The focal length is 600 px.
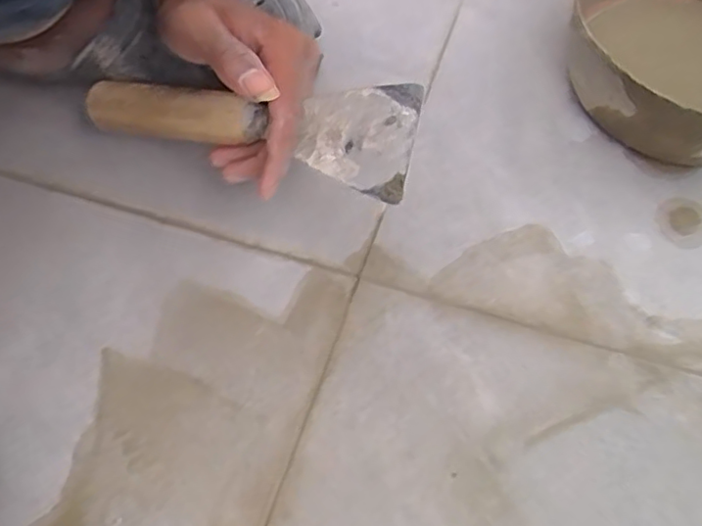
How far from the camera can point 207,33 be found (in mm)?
312

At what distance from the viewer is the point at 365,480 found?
0.32m

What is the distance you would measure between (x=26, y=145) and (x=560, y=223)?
0.36m

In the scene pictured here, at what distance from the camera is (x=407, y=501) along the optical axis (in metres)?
0.32

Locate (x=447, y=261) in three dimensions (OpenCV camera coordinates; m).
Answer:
(0.061, -0.001, 0.374)

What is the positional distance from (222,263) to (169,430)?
99 mm

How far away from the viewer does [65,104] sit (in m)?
0.44

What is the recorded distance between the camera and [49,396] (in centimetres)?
35.3

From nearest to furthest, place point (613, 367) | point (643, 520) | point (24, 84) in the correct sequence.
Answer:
point (643, 520)
point (613, 367)
point (24, 84)

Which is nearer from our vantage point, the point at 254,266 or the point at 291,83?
the point at 291,83

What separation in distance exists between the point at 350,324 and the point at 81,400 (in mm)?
149

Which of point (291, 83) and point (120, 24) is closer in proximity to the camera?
point (291, 83)

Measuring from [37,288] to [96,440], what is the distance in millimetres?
101

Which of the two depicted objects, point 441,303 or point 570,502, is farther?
point 441,303

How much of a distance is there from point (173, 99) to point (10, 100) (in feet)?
0.49

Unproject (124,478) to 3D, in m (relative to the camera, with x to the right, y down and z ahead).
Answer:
(-0.114, 0.109, 0.332)

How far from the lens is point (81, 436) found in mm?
343

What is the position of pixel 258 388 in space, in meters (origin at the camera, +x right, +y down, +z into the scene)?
(-0.049, 0.068, 0.346)

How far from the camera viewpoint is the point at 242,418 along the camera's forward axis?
1.119ft

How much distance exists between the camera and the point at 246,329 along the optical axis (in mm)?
362

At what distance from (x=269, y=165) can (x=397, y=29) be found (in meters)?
0.18

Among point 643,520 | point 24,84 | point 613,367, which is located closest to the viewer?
point 643,520

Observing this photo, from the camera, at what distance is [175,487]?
1.077ft
